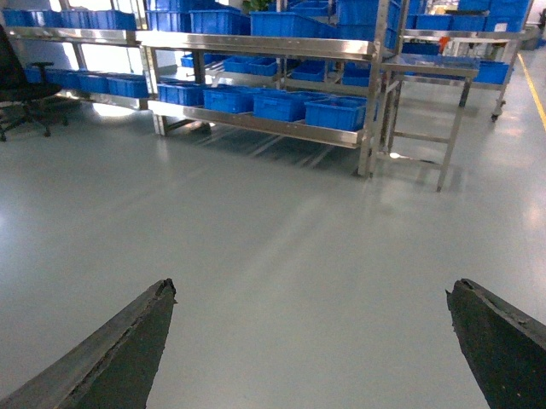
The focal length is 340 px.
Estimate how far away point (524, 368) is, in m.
0.073
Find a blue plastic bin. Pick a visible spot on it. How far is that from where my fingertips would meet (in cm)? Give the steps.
Where the fingertips would meet: pixel (309, 289), depth: about 10.1 cm
Blue plastic bin: pixel (342, 114), depth: about 224.0 cm
Ahead = object depth - fingertip depth = 224.0 - 10.1 = 213.9 cm
Right of the fingertips: about 40.5 cm
Down from the fingertips: about -65.9 cm
Distance = sqrt(ahead^2 + right^2 + down^2) = sqrt(213.9^2 + 40.5^2 + (-65.9)^2) = 227.5 cm
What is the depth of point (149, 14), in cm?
262.8
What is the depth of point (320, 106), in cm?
229.4
